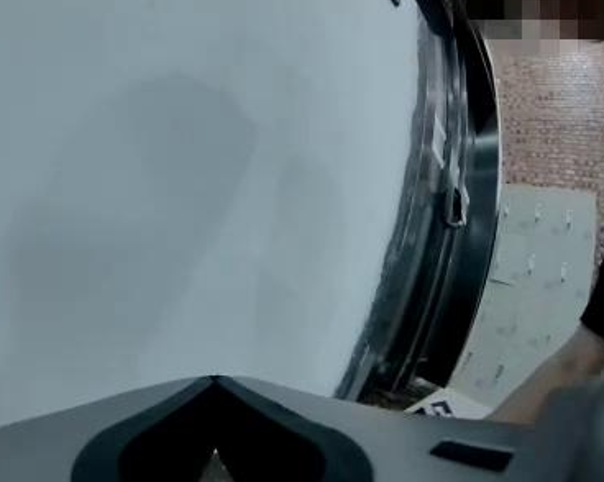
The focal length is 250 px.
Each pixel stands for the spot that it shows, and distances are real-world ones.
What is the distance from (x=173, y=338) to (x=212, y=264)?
10.8 centimetres

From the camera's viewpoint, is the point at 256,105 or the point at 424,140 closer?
the point at 256,105

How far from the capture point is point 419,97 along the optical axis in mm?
689

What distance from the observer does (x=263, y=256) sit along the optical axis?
35.0cm

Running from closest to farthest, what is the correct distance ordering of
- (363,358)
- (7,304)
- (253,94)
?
(7,304)
(253,94)
(363,358)

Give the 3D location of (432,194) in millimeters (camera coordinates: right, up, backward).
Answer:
(739, 254, -1405)

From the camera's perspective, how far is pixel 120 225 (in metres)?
0.21

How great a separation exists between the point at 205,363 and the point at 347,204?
361 mm

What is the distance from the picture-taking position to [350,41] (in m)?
0.46

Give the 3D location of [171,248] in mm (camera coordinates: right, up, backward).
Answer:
(-146, -9, -254)

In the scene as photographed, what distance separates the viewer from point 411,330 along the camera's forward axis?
1.46 meters

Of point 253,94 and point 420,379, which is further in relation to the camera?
point 420,379

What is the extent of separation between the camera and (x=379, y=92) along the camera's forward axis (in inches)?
21.17

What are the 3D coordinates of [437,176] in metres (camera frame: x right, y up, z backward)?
(0.783, 0.357, -1.410)

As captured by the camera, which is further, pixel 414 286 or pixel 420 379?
pixel 420 379

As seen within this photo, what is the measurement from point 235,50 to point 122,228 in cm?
28.1

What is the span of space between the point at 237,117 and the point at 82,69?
0.19 meters

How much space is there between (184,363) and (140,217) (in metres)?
0.20

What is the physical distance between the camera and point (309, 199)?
402mm

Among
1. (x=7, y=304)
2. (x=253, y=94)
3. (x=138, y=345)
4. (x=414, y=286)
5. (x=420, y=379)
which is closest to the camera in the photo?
(x=7, y=304)

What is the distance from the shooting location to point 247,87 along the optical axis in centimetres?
30.0

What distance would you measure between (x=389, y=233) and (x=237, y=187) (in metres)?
0.42

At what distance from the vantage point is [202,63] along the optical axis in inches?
9.90
